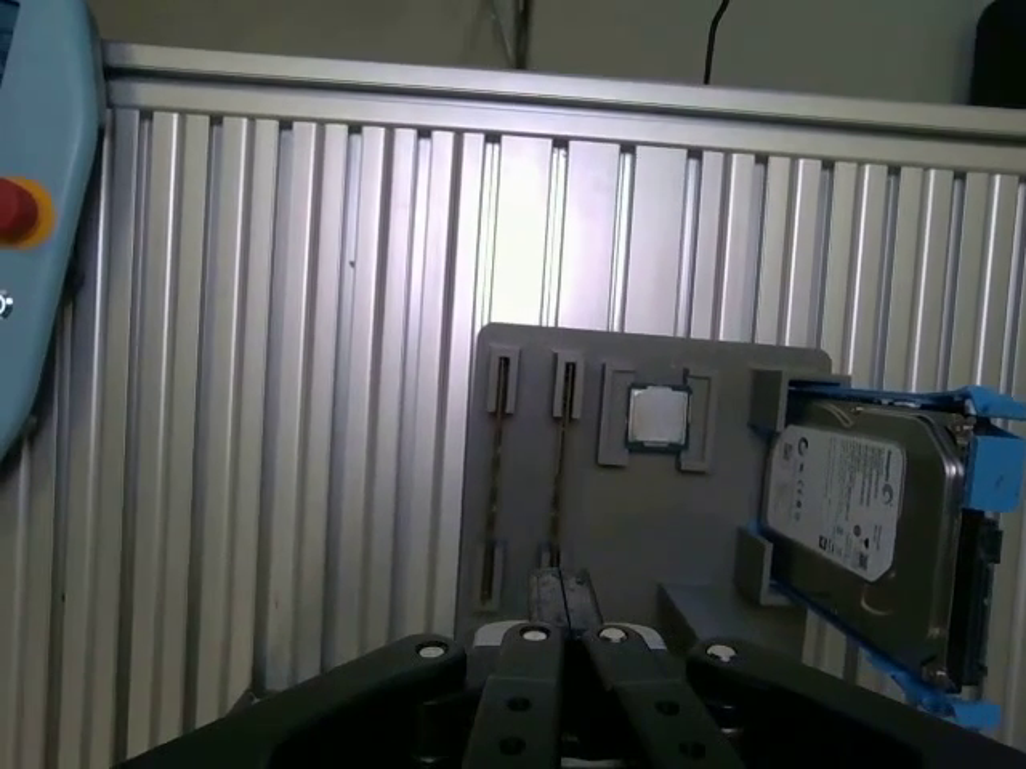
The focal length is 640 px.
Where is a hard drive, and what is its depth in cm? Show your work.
Pixel: (877, 545)
Opposite edges: (865, 644), (897, 404)
Apparent span = √((897 − 865)² + (644 − 404)²) = 242 px
Real span ≈ 10.1 cm
Depth = focal length × real span ÷ apparent span = 640 × 10.1 ÷ 242 = 26.7 cm
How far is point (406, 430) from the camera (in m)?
0.37
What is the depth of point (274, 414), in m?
0.37
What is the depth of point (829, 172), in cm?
37.3
